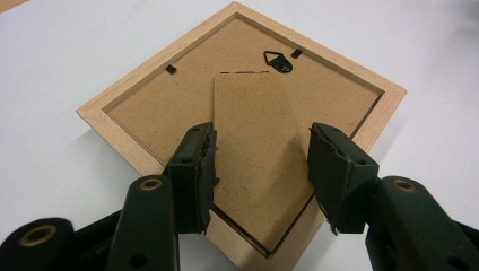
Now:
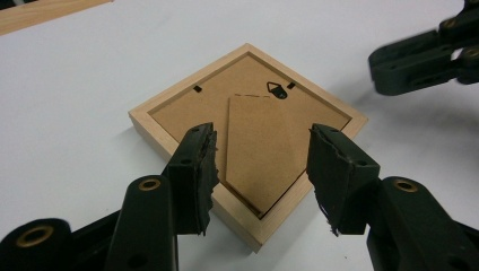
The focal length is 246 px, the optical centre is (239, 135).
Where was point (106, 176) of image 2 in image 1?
hidden
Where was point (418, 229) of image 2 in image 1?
on the gripper
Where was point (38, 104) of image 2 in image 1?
out of view
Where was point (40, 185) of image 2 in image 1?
out of view
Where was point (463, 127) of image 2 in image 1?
out of view
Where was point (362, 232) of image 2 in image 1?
on the gripper
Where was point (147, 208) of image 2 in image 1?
on the gripper
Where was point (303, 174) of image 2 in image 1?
hidden
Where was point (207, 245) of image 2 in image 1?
out of view
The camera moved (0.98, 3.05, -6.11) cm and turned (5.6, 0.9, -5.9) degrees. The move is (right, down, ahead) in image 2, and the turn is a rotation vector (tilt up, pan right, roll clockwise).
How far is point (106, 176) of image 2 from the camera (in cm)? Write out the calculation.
Same point in image 1: hidden, so can't triangulate
Estimated depth ≈ 17.1 cm
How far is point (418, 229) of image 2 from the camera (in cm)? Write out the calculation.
Same point in image 1: it moves with the camera, so can't triangulate
Estimated depth ≈ 5.4 cm
